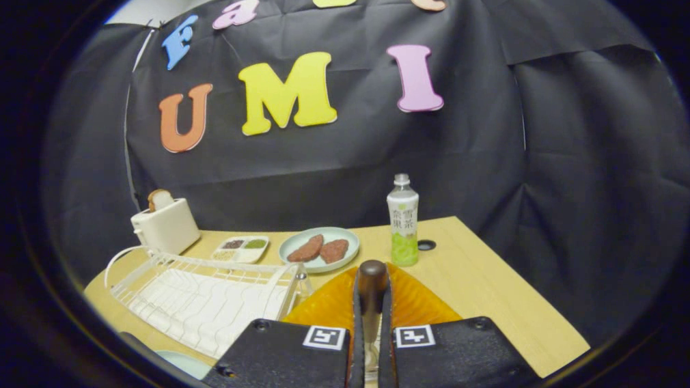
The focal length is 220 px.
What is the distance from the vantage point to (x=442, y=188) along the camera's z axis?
72.3 centimetres

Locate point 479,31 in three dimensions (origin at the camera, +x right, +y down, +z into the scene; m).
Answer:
(0.529, -0.772, 0.522)

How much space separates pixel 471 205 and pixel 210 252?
0.917m

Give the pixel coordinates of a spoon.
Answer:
(371, 277)

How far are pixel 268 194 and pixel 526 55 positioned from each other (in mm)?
1170

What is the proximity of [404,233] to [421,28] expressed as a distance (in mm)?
850

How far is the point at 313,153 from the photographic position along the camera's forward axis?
72.2 centimetres

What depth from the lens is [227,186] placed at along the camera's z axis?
76.2cm

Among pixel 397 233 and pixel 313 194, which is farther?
pixel 313 194

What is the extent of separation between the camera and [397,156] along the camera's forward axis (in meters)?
0.709

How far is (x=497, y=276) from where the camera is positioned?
0.302 meters

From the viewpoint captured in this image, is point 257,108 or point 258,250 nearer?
point 258,250

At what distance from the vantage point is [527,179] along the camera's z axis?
0.652 metres

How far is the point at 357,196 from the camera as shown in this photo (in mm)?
752

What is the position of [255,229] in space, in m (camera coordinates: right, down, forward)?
(-0.350, 0.160, 0.802)

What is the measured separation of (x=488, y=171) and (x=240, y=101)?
38.16 inches

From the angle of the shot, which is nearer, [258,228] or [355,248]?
[355,248]

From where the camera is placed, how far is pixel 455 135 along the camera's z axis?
26.46 inches
